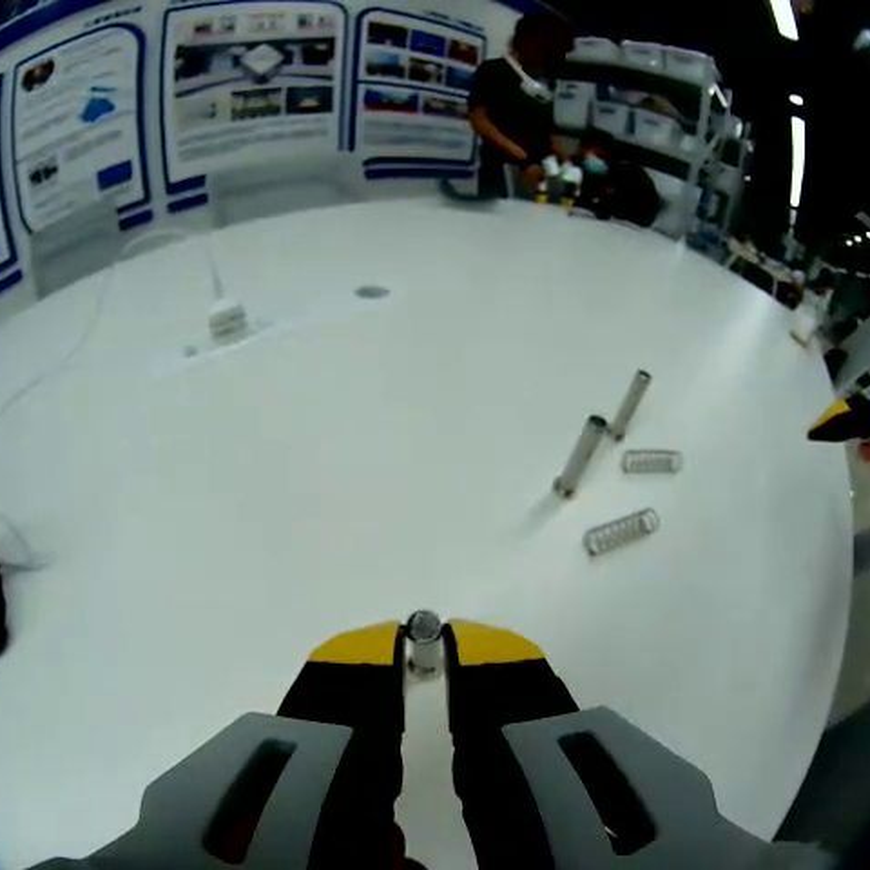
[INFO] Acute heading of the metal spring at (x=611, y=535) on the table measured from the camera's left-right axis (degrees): 17
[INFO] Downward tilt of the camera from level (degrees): 43
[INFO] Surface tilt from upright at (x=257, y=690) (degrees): 90
